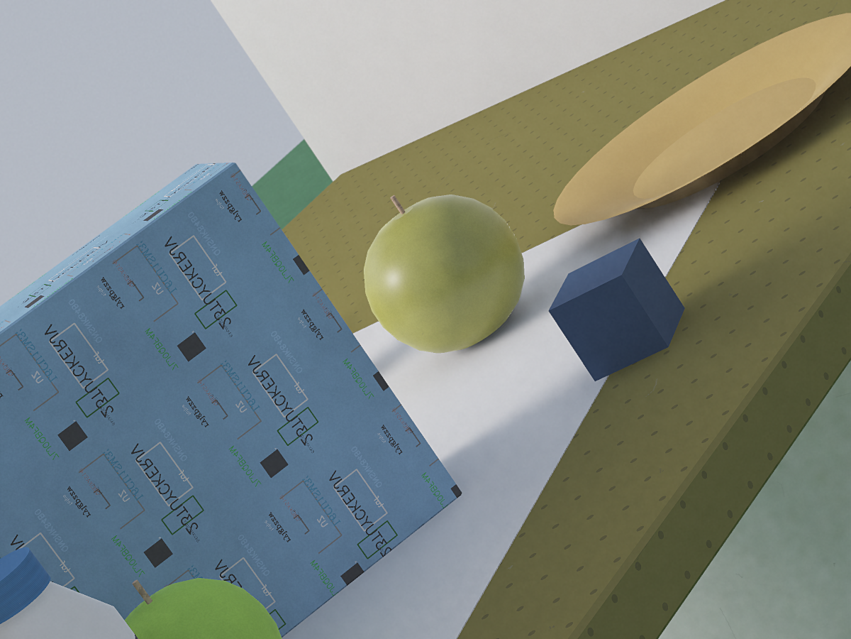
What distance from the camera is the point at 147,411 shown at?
3.100 feet

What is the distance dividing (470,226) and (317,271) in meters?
0.426

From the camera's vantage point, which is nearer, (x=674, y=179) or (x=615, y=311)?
(x=615, y=311)

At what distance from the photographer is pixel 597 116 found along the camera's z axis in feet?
4.831

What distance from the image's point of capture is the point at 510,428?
3.387 feet

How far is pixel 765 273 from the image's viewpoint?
1012 millimetres

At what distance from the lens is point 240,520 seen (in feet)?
3.151

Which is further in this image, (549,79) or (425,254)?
(549,79)

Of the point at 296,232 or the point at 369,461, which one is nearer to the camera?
the point at 369,461

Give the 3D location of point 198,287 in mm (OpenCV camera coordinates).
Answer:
(-93, -13, 949)

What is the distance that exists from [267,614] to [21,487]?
116mm

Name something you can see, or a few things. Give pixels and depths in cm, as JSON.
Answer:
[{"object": "plate", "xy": [711, 125], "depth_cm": 126.8}]

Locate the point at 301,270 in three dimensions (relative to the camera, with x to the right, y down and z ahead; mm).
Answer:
(-51, -20, 963)

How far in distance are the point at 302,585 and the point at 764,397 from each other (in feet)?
0.695

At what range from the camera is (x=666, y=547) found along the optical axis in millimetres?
843

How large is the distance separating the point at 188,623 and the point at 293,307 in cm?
15.5

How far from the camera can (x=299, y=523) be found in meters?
0.969

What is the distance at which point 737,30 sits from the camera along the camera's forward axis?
4.762 ft
